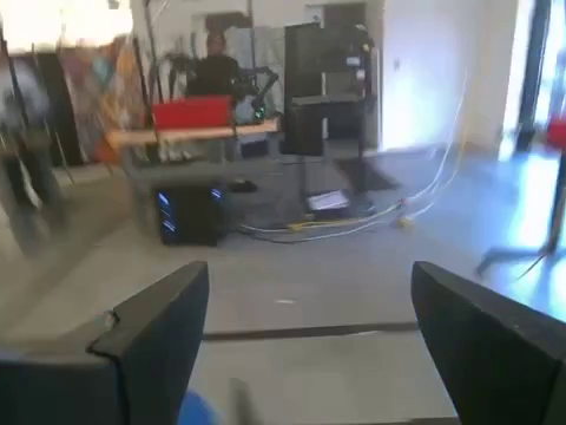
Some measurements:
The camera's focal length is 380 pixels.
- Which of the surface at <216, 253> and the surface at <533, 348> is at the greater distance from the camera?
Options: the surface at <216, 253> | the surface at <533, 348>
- the surface at <216, 253>
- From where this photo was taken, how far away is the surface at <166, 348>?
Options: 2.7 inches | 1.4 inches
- 2.7 inches
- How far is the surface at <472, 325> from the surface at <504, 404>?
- 0.6 inches.
